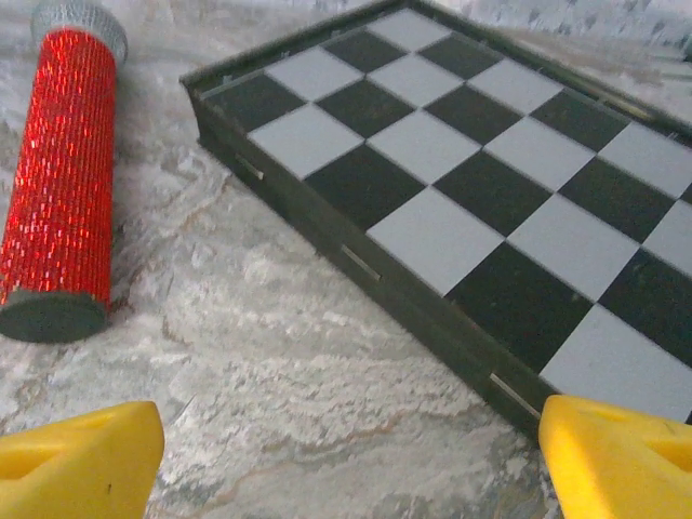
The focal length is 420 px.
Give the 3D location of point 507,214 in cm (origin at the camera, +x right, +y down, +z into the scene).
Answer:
(6.7, -1.9, 17.8)

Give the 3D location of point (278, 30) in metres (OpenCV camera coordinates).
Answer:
(-0.056, -0.186, 0.340)

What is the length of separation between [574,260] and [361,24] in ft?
0.659

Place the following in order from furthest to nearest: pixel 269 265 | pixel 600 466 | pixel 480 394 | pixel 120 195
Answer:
pixel 120 195
pixel 269 265
pixel 480 394
pixel 600 466

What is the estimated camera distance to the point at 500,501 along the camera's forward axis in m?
0.150

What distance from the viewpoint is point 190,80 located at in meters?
0.220

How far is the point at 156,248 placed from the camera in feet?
0.682

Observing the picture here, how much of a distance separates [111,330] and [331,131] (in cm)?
13.4

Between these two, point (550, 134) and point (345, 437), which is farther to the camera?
point (550, 134)

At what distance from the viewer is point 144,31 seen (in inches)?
12.99

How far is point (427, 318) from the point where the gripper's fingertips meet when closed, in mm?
82

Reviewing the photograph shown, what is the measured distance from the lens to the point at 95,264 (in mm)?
170

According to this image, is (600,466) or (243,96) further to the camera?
(243,96)

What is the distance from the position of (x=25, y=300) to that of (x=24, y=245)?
0.079 feet

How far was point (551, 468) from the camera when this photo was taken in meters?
0.092

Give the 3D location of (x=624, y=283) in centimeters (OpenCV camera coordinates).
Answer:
(10.5, 0.9, 15.9)

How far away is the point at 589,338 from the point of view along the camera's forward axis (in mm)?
145

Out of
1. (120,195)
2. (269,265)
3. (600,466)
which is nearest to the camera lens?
(600,466)

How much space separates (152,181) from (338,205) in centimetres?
12.2

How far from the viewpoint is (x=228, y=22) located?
0.344 meters

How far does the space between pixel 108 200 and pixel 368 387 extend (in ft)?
0.476

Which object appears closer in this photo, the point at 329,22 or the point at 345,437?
the point at 345,437

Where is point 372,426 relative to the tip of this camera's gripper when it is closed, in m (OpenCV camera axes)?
(0.009, 0.029, 0.070)

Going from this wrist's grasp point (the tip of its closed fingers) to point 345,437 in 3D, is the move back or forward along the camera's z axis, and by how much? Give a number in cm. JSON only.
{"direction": "forward", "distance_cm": 6.7}

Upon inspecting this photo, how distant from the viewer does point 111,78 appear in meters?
0.247

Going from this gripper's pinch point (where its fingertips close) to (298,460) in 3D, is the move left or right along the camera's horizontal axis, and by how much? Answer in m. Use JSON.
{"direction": "left", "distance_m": 0.019}

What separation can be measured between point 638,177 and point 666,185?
12 mm
